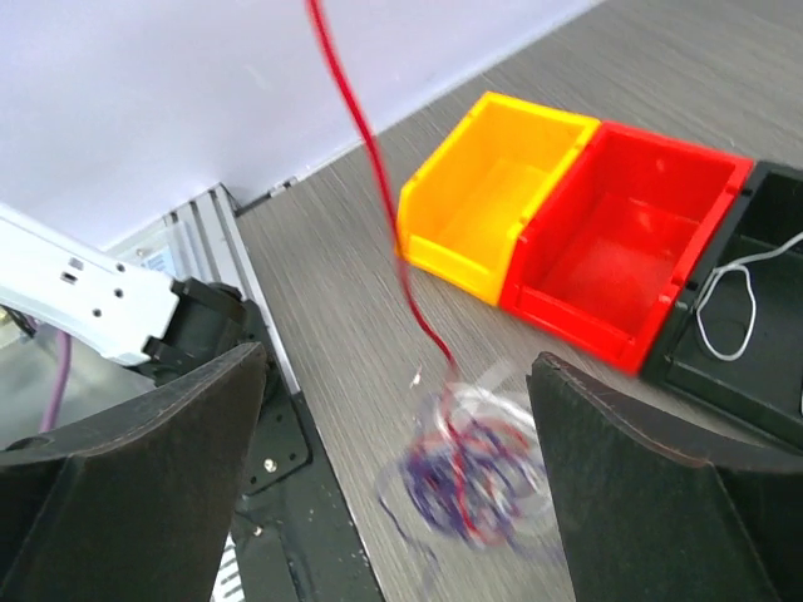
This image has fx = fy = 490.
Suppose a robot must pull the black tray at pixel (762, 212), not push it, so it lines up with the image centre. Which side of the black tray at pixel (762, 212) should the gripper hold, right or left?
left
Where would you grab the black tray at pixel (762, 212), its left or right side, to pull it out toward the nearest side edge of the image?
right
